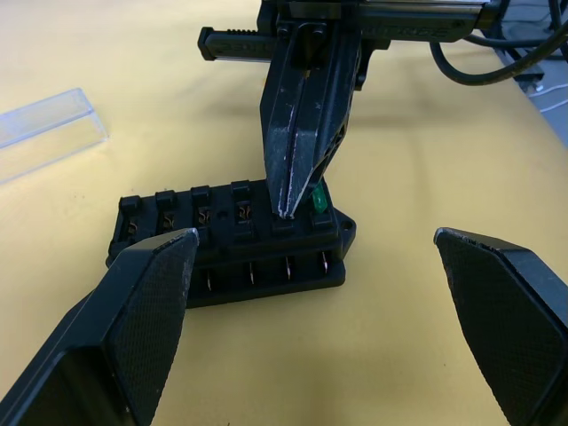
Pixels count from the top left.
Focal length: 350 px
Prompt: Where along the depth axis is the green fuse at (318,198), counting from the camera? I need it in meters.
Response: 0.128 meters.

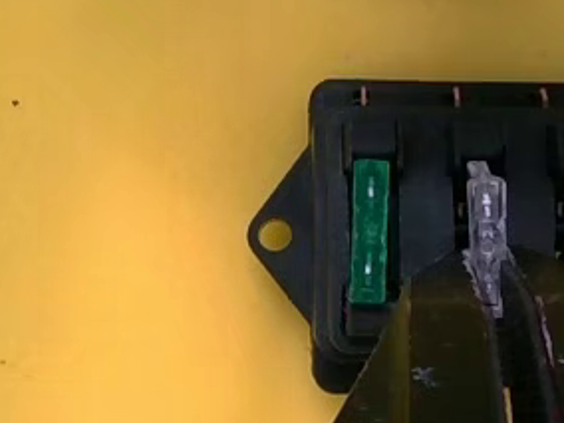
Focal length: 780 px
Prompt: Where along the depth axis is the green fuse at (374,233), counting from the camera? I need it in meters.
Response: 0.107 meters.

